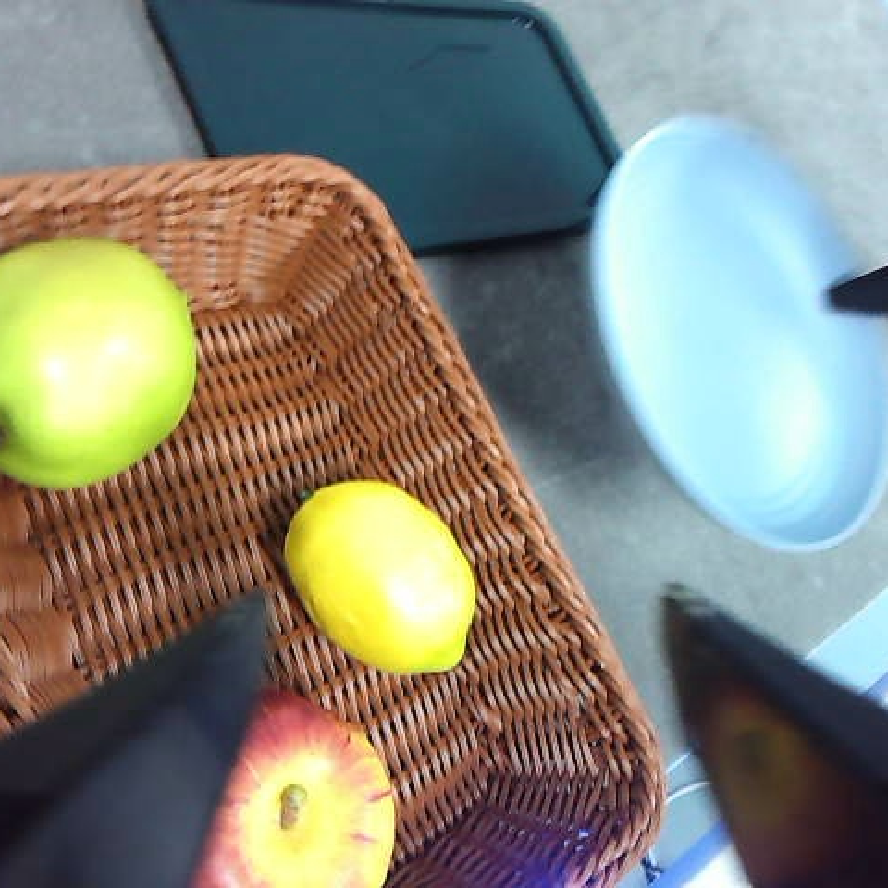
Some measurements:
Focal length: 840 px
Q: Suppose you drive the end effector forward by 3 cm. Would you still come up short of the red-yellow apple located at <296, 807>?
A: yes
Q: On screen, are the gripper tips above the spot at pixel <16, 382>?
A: no
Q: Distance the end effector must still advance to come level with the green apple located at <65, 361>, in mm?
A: 121 mm
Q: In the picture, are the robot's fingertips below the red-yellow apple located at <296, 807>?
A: no
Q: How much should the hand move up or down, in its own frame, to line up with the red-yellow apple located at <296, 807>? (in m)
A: down: 0.100 m
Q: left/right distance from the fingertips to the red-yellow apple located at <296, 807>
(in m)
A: left: 0.046 m
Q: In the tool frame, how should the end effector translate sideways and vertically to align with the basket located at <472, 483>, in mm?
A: right: 2 mm, then down: 59 mm
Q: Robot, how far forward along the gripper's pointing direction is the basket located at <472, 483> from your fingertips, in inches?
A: 7.5 in
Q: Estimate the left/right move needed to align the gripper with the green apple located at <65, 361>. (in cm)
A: left: 11.5 cm
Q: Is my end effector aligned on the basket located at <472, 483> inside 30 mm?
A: no
